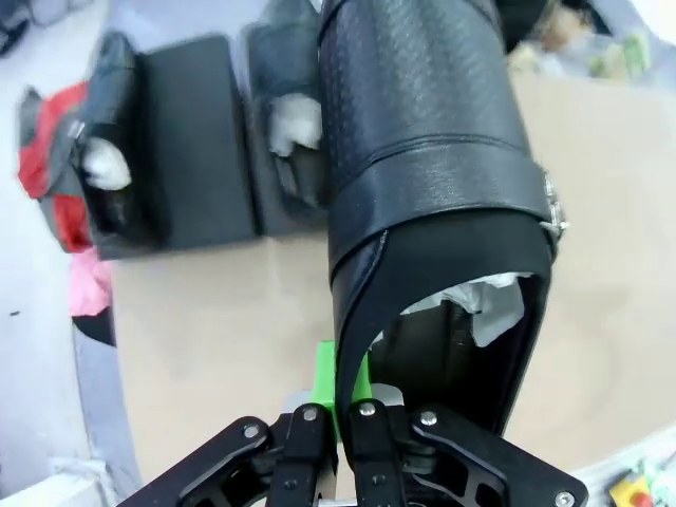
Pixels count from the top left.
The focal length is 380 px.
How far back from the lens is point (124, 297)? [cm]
47.5cm

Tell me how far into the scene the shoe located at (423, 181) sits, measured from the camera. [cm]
9.7cm

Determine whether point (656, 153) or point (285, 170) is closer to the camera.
Point (285, 170)

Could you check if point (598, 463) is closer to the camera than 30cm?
Nope

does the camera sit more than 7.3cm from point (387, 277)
Yep

